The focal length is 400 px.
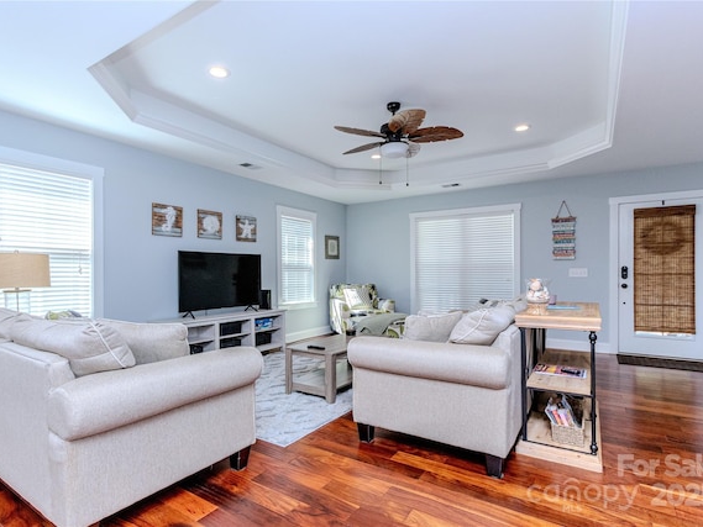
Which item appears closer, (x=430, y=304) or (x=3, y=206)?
(x=3, y=206)

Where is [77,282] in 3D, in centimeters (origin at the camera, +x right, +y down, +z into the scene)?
(-254, 17, 371)

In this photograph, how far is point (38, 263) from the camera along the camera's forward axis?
2.80 meters

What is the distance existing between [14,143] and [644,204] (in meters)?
6.62

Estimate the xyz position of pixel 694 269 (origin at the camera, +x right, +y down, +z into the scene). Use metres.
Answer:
(4.05, 0.07, 4.76)

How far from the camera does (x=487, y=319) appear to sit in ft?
7.37

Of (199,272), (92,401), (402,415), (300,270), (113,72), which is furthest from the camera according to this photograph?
(300,270)

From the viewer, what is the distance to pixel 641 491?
6.64ft

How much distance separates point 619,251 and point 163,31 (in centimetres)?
542

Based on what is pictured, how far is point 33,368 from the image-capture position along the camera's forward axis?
1633 mm

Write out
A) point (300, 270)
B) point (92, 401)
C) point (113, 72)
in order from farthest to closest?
point (300, 270), point (113, 72), point (92, 401)

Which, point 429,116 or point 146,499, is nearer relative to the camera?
point 146,499

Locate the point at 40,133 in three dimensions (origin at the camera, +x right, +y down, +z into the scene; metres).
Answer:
(-2.67, -1.11, 3.42)

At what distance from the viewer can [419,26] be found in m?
2.43

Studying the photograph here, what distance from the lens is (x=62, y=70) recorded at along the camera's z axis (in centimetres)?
256

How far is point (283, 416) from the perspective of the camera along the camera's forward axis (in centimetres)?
304

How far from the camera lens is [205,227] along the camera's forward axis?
16.2 ft

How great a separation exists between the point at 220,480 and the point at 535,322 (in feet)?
6.44

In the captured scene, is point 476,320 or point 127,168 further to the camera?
point 127,168

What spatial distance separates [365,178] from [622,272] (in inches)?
144

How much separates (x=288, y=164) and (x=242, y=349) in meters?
3.33

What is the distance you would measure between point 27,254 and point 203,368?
1.82 metres

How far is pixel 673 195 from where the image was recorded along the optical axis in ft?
15.9
